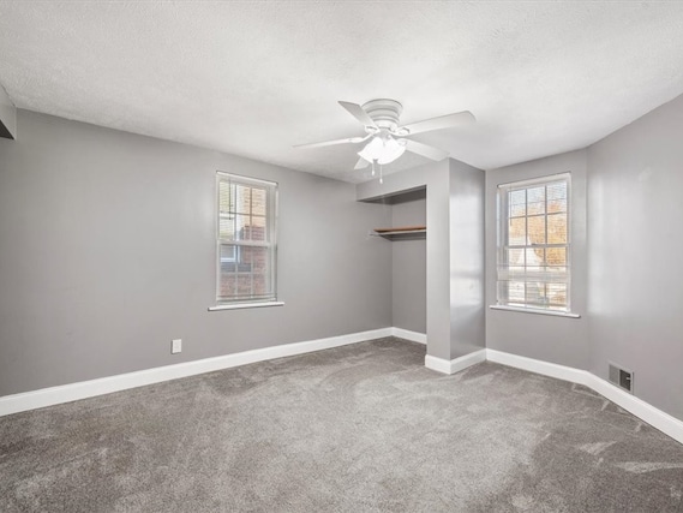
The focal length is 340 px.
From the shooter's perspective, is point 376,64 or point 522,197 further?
point 522,197

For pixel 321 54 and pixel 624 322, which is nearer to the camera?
pixel 321 54

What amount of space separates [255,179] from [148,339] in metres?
2.13

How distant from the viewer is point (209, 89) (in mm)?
2436

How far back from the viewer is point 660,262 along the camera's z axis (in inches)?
106

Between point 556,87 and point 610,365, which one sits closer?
point 556,87

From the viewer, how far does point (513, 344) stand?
4227mm

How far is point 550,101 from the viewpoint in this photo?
102 inches

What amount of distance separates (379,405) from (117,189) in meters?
3.17

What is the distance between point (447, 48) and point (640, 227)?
231 centimetres

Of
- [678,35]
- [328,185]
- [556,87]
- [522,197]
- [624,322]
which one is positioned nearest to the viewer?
[678,35]

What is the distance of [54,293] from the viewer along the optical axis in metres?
2.91

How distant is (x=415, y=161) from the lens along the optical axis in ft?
13.7

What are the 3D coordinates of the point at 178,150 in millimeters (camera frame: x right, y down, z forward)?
(-1732, -1118, 3591)

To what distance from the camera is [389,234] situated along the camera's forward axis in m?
5.57

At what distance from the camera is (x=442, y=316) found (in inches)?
159

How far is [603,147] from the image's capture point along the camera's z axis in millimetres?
3378

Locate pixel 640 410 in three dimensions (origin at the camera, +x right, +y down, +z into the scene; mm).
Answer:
(2427, 1249, 2833)

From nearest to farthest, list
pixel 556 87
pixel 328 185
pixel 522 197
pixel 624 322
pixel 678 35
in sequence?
pixel 678 35 → pixel 556 87 → pixel 624 322 → pixel 522 197 → pixel 328 185

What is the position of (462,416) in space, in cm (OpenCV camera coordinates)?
(100, 132, 284)

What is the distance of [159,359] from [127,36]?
9.36 ft

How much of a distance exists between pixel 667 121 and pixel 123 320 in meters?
4.87

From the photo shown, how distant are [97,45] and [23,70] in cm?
75
